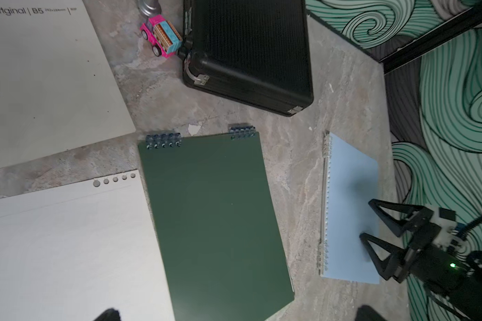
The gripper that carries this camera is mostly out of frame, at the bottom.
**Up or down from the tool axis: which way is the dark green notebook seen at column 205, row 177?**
For pointing at the dark green notebook seen at column 205, row 177, the required vertical shift in the gripper's frame is down.

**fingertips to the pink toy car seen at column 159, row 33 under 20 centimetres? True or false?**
False.

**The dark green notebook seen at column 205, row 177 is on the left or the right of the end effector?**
To grasp the dark green notebook seen at column 205, row 177, the jaws have to slide left.

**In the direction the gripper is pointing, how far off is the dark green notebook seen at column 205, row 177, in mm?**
The along-axis distance from the fingertips to the dark green notebook seen at column 205, row 177 works out to 233 millimetres.

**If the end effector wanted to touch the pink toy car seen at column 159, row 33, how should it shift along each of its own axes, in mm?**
The hand-frame displacement from the fingertips to the pink toy car seen at column 159, row 33 is 97 millimetres left, 113 millimetres up and 277 millimetres forward.

